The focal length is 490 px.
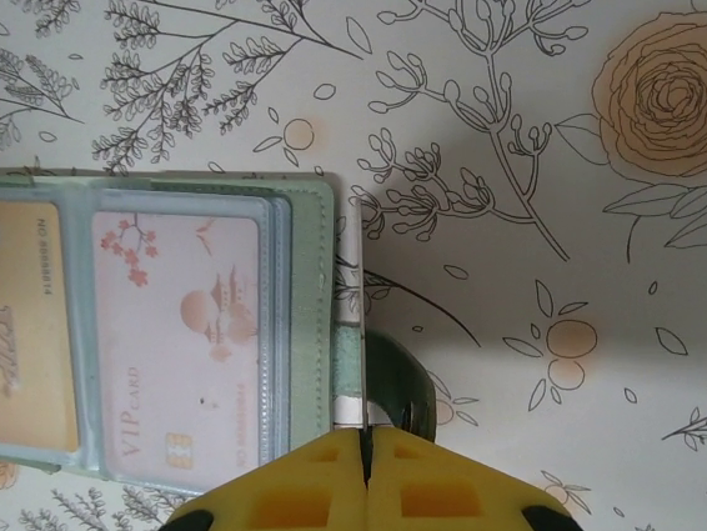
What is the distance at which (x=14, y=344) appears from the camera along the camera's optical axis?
16.6 cm

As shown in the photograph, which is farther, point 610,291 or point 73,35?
point 73,35

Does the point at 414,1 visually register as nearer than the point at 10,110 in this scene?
Yes

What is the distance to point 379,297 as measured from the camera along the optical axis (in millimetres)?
141

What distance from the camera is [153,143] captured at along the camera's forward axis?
15.1cm

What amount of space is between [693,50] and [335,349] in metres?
0.120

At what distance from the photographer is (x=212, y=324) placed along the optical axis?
0.480 feet

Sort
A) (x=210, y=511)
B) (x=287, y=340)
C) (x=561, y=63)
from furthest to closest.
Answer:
(x=287, y=340) > (x=561, y=63) > (x=210, y=511)

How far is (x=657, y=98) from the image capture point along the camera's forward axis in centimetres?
11.7

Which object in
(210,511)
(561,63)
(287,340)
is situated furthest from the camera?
(287,340)

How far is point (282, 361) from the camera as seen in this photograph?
14.9cm

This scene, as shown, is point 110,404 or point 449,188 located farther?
point 110,404

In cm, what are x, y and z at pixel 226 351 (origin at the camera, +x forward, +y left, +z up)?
(14.7, 3.8, -2.6)

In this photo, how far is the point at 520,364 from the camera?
0.134 meters

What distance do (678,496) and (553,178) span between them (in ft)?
0.305

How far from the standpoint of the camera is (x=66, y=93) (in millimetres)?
155

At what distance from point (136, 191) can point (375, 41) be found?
0.273 feet

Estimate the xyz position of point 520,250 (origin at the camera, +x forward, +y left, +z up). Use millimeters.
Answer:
(130, -45, 4)

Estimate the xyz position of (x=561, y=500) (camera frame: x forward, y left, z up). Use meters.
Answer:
(0.137, -0.059, -0.067)

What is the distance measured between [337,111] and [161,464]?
0.404 feet

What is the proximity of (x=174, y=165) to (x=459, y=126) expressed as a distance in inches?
3.38

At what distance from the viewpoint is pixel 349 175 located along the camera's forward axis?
0.138 m

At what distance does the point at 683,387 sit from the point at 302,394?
0.105 m
